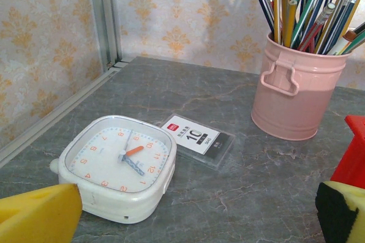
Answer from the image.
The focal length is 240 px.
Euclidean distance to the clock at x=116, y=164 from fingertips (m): 0.14
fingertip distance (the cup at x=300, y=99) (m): 0.22
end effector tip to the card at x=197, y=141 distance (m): 0.18
